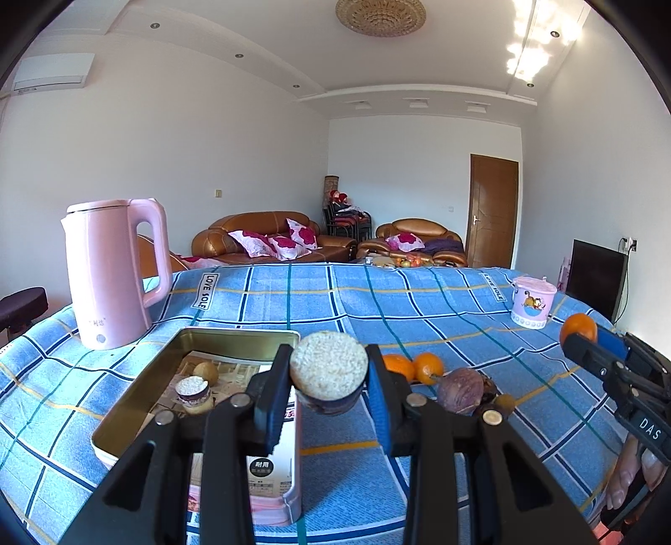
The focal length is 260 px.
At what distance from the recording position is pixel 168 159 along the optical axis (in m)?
1.883

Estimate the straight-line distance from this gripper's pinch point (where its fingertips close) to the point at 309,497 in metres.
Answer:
0.114

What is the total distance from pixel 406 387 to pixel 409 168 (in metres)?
4.539

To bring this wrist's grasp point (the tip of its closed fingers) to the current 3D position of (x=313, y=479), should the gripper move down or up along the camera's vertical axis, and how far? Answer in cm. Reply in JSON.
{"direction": "down", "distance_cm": 10.8}

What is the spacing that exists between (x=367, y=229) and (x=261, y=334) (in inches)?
161.65

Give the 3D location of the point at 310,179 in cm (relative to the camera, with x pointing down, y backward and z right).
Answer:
(-182.8, -408.8, -28.8)

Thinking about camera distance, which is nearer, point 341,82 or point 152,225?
point 152,225

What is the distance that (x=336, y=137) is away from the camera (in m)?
4.278

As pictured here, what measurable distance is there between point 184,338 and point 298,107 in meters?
4.302

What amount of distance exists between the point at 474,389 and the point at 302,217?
3609 millimetres

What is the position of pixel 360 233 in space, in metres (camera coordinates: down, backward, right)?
(-0.867, -4.073, 0.533)

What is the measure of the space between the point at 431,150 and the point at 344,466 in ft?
15.149

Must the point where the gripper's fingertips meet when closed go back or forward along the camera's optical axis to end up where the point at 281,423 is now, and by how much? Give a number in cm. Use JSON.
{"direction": "back", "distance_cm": 4.8}

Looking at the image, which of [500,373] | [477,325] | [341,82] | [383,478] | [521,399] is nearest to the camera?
[383,478]

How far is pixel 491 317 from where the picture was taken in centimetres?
43.9

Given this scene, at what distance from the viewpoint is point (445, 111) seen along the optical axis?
3196 millimetres

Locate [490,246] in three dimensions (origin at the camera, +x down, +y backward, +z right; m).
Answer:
(-0.680, -3.685, 2.744)

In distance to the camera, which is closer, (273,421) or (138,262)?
(273,421)

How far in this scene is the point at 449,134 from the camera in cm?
345.7

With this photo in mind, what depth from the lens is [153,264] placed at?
0.958 m

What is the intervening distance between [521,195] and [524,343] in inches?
174.17

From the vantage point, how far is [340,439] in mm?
190

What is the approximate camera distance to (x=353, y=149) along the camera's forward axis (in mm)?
4209

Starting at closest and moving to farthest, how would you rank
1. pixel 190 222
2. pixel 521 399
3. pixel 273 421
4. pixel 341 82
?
pixel 273 421 → pixel 521 399 → pixel 190 222 → pixel 341 82

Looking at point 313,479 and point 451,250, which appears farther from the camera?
point 451,250

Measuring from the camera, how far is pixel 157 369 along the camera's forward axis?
0.209 m

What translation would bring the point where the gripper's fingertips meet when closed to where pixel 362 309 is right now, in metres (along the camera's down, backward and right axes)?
(0.004, -0.301, 0.059)
